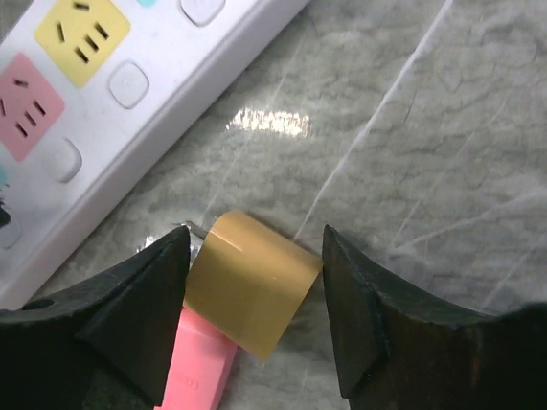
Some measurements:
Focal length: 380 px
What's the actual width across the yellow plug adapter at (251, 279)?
A grasp on the yellow plug adapter at (251, 279) requires a jaw opening of about 1.6 inches.
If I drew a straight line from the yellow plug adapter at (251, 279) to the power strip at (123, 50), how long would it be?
As the crow flies, the yellow plug adapter at (251, 279) to the power strip at (123, 50) is 3.9 inches.
